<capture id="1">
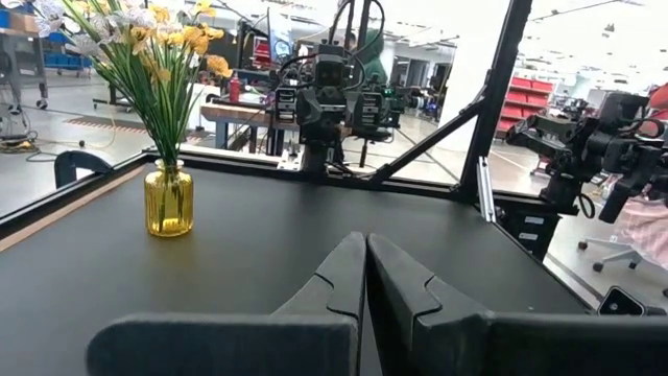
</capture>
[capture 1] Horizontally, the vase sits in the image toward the left.
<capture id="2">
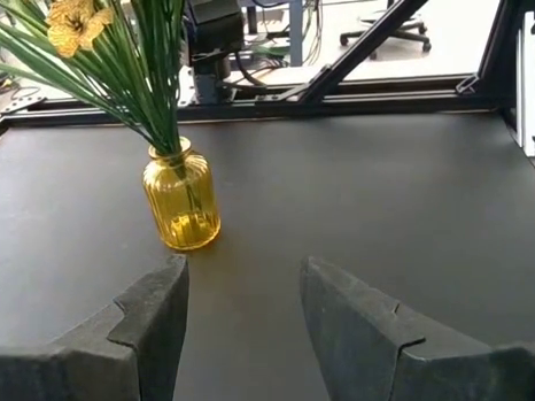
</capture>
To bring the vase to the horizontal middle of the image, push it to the right.
